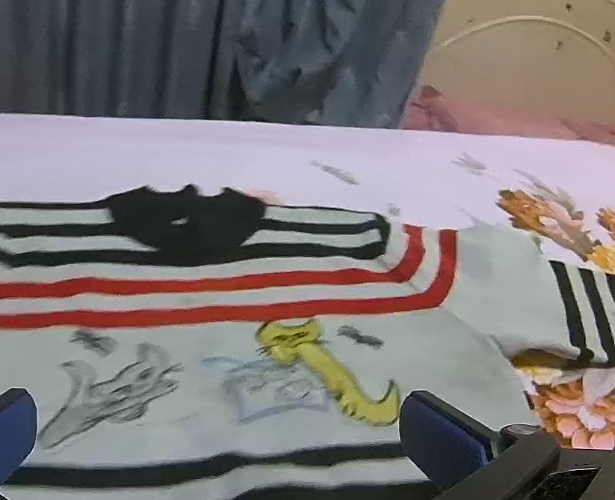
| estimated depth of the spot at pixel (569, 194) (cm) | 74.5 |
